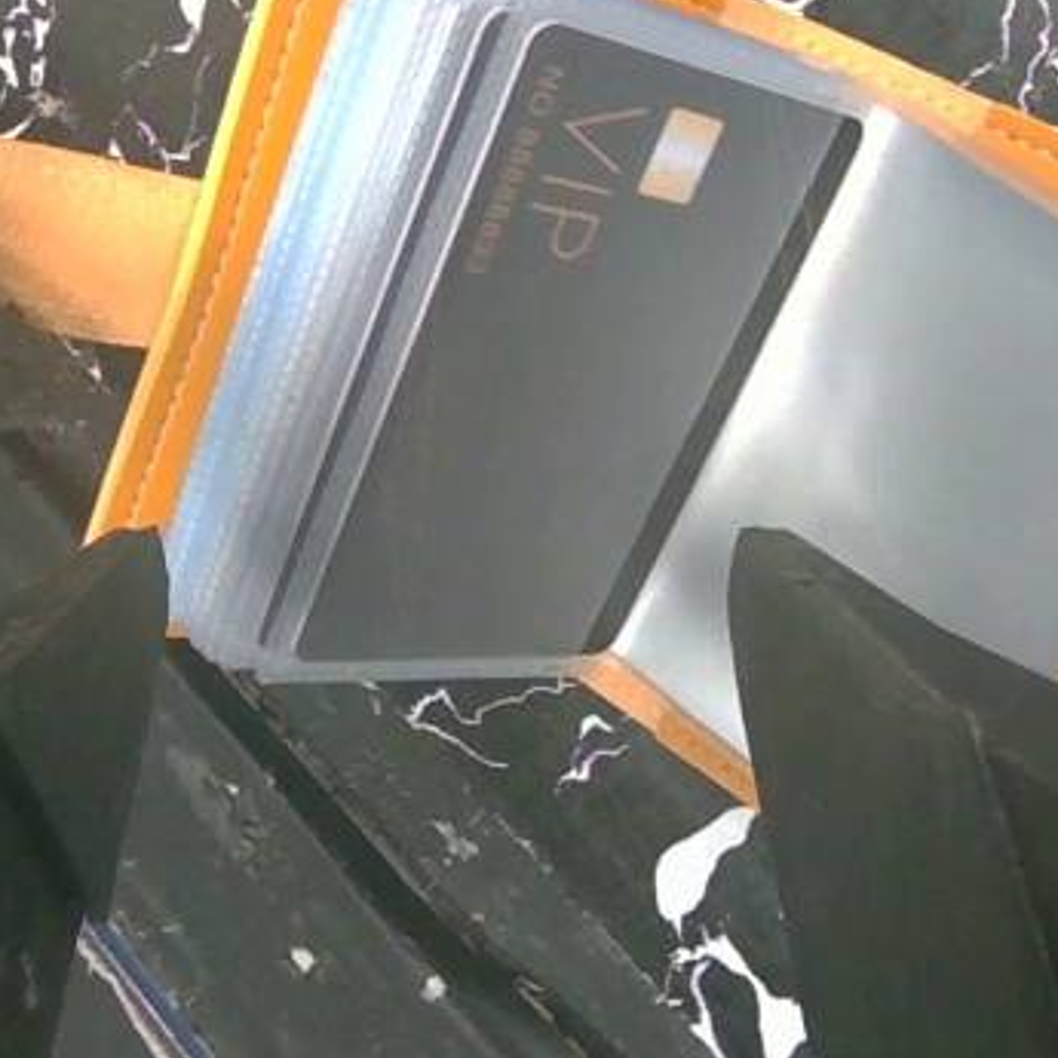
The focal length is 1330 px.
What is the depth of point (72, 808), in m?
0.111
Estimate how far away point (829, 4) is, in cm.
17.8
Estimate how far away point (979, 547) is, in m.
0.166
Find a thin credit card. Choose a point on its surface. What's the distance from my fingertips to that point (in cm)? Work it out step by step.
Where the fingertips would meet: pixel (445, 555), depth ~ 14.9 cm
Thin credit card: pixel (663, 173), depth ~ 15.7 cm
Forward = object depth - fingertip depth = 15.7 - 14.9 = 0.8 cm
Right of the fingertips ~ 2.6 cm
Down from the fingertips ~ -4.4 cm
Straight-line distance = sqrt(forward**2 + right**2 + down**2) = sqrt(0.8**2 + 2.6**2 + (-4.4)**2) = 5.2 cm
